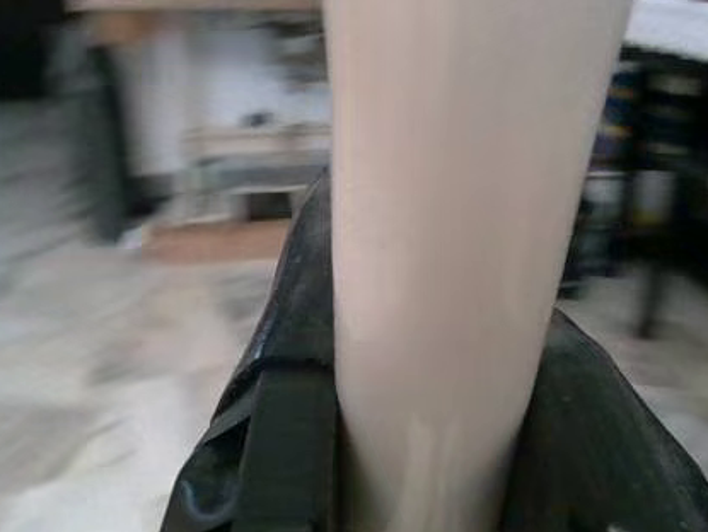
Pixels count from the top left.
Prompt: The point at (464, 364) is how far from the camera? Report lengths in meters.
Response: roughly 0.065 m

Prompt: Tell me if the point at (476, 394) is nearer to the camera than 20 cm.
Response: yes

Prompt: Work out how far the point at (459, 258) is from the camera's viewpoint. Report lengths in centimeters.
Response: roughly 5.9 cm

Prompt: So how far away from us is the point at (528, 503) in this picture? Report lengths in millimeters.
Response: roughly 65 mm

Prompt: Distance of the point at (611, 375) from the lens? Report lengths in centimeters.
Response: roughly 7.3 cm

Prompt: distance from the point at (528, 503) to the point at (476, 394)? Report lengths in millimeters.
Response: roughly 11 mm

